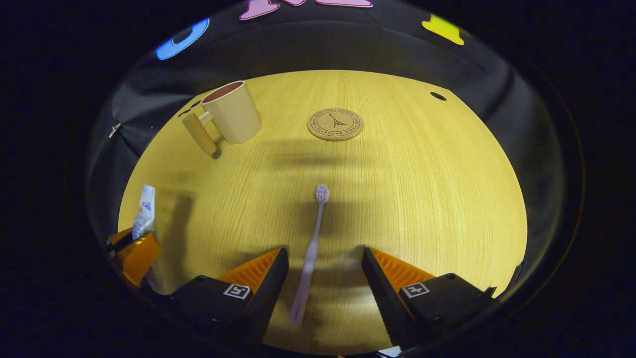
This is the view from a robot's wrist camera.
From where the camera stands, is the surface at (x=414, y=274) or the pale lilac plastic toothbrush seen at (x=312, y=253) closer?
Answer: surface at (x=414, y=274)
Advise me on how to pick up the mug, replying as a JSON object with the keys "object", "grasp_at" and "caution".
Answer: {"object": "mug", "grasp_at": "the handle", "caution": "keep it upright in case there is liquid inside"}
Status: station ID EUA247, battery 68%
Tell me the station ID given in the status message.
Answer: The station ID is EUA247.
How far is the surface at (x=314, y=126) from where the picture was taken (mm)? Roughly is fine.
Answer: 241
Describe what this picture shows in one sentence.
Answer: A wide-angle view from a gripper shows a wood-grain table with a toothbrush, a mug and a round coaster on it, while another gripper at the left holds a white tube.
Please tell me whether the yellow wood-grain desktop seen at (x=437, y=199) or the surface at (x=379, y=89) is farther from the camera.
Answer: surface at (x=379, y=89)
Depth to the surface at (x=391, y=257), please. I need it in mm. Roughly is fine.
Answer: 116
